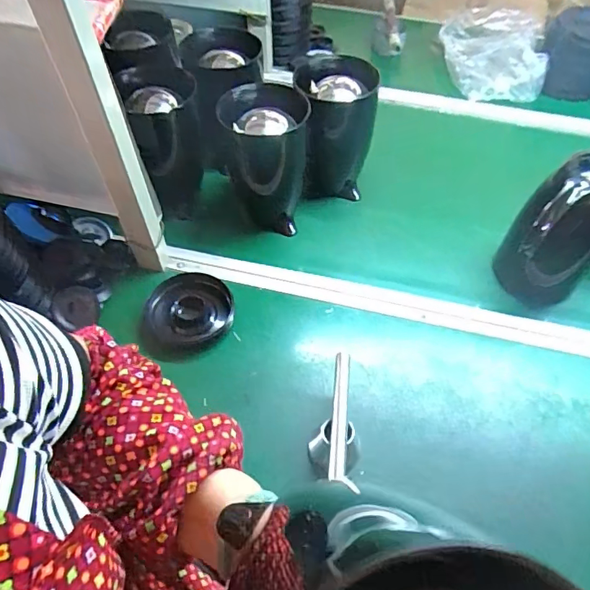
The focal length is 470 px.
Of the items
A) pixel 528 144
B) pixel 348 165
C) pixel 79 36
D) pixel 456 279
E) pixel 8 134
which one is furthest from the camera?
pixel 528 144

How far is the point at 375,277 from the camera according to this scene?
728 millimetres

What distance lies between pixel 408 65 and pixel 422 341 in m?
0.784

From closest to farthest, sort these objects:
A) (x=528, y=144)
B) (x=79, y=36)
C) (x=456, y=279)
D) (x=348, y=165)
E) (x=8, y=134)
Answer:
(x=79, y=36), (x=8, y=134), (x=456, y=279), (x=348, y=165), (x=528, y=144)

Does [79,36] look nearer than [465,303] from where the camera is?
Yes

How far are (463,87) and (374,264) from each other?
0.563 metres

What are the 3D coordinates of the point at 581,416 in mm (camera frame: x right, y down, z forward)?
(372, 160, 586)

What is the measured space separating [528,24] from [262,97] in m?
0.768

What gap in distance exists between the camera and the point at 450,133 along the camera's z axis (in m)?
1.005

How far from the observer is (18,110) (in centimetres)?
60.1

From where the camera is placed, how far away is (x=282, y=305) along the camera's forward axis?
0.707 meters

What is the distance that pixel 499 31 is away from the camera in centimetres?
113.4

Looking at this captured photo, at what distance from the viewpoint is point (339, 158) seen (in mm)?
794

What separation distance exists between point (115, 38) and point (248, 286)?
1.492 feet

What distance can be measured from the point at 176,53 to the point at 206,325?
456 millimetres

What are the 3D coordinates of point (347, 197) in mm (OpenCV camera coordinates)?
(93, -165, 842)

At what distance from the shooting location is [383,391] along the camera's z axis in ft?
2.037

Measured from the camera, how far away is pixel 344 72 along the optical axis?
2.481 feet

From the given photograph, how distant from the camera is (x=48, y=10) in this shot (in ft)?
1.536

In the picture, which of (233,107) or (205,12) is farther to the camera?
(205,12)

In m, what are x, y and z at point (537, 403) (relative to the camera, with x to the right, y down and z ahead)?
(0.323, 0.146, 0.605)

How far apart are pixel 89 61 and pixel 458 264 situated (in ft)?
1.820
